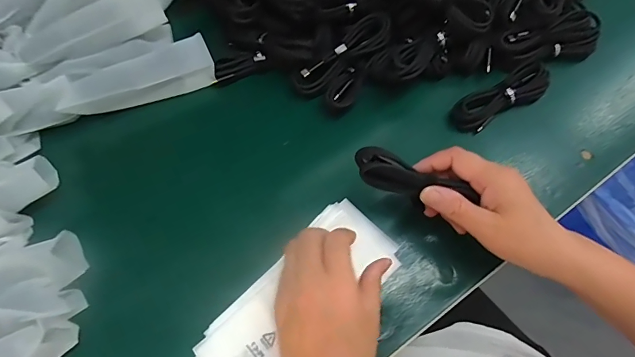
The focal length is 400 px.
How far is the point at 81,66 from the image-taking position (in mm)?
416

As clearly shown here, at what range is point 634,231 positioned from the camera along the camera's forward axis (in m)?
0.899

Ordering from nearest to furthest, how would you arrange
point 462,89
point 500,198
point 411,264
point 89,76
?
point 500,198
point 411,264
point 89,76
point 462,89

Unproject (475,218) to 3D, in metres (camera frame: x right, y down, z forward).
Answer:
(0.122, 0.031, 0.307)

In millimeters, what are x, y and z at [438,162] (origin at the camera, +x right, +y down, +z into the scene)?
(100, -13, 332)

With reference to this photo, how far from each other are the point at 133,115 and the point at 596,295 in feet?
1.497

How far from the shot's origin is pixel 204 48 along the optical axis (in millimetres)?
426

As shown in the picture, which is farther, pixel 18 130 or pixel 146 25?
pixel 146 25

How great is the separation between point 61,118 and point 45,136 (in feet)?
0.111

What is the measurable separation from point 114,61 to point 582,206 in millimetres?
1024

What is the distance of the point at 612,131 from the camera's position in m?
0.413

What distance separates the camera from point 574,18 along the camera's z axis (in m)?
0.431

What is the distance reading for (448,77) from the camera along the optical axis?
0.441 metres

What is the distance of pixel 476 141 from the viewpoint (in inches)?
16.25

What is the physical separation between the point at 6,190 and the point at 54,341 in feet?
0.479

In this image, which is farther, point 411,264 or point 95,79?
point 95,79

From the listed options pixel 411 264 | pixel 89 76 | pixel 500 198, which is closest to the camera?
pixel 500 198

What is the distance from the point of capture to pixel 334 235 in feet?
0.990

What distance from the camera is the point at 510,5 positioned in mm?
408

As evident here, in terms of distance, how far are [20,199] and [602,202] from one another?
1092 millimetres

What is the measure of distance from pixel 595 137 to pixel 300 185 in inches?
12.40

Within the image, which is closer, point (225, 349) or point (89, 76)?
point (225, 349)

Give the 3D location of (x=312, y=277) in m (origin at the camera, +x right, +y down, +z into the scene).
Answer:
(-0.003, 0.070, 0.281)
